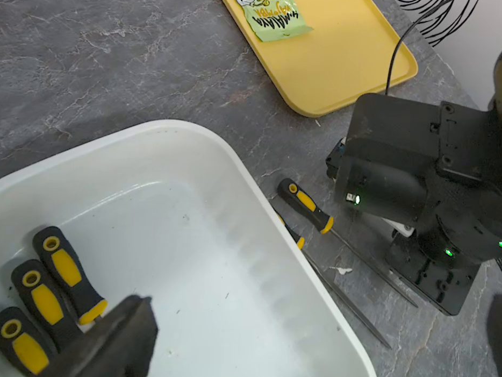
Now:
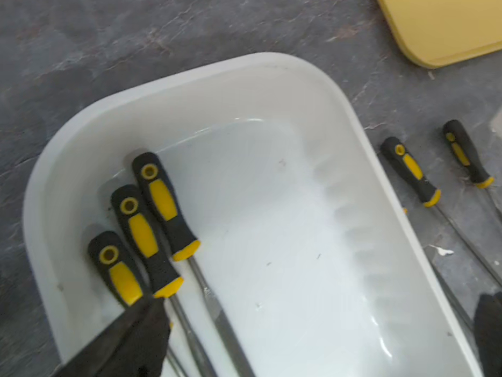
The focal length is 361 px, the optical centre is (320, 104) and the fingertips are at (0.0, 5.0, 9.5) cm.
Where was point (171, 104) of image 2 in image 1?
[68, 179]
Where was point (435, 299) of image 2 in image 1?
[324, 302]
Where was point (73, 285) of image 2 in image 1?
out of view
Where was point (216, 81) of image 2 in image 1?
[110, 151]
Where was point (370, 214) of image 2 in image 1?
[266, 248]
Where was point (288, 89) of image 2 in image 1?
[180, 149]
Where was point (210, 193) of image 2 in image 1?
[115, 255]
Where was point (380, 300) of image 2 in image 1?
[287, 322]
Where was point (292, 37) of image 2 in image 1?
[188, 107]
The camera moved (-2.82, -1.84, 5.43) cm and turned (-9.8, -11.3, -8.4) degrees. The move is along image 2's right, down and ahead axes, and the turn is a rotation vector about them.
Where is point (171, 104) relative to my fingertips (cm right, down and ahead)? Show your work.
In image 1: (68, 179)
Lens distortion: small, but non-square pixels can throw off triangulation
Estimated depth ≈ 19.4 cm
Right of the camera = (x - centre x) × depth / focal length = (171 - 320) × 19.4 / 361 = -8.0 cm
Down from the camera = (y - centre y) × depth / focal length = (104 - 104) × 19.4 / 361 = 0.0 cm
Offset = (right, down, depth) - fingertips = (-8.0, 0.0, 19.4) - (0.0, 5.0, 9.5) = (-8.0, -5.0, 9.9) cm
Between the fingers? no
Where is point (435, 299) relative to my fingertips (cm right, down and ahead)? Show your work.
In image 1: (324, 302)
Lens distortion: small
Corrected for the turn = (324, 302) rotated by (9.8, 11.3, 8.4) degrees = (370, 234)
Disparity in x = 370 - 435 = -65 px
Pixels from centre = 370 - 320 = 50 px
Depth = (focal length × move right - pixels from centre × move ahead) / disparity = (361 × (-2.82) - 50 × 5.43) / (-65) = (-1018.02 - 271.5) / (-65) = -1289.52 / (-65) = 19.8 cm
Right of the camera ≈ 6.3 cm
Down from the camera ≈ 10.0 cm
Offset = (right, down, depth) - fingertips = (6.3, 10.0, 19.8) - (0.0, 5.0, 9.5) = (6.3, 5.0, 10.3) cm
Between the fingers? no
